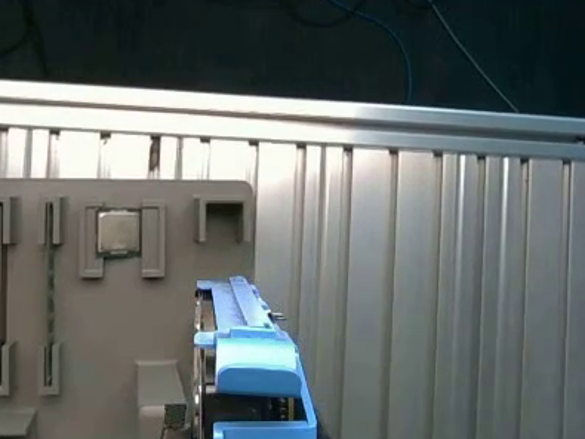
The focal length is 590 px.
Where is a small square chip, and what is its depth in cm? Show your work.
Position in the image: (119, 232)
Edge pixels: (118, 211), (118, 255)
Apparent size = 255 - 211 = 44 px
Actual size ~ 3.4 cm
Depth = focal length * actual size / apparent size = 590 * 3.4 / 44 = 45.6 cm
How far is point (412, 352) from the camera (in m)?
0.491
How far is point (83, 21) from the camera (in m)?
1.295
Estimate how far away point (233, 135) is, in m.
0.480
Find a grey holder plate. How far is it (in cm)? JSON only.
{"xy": [71, 331], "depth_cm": 45.2}
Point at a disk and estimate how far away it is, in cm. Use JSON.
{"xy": [252, 426], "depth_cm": 10.9}
